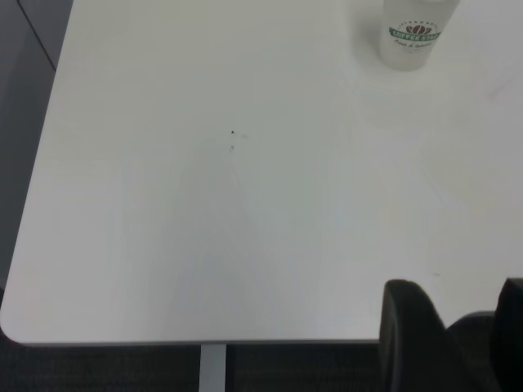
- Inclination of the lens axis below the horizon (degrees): 63
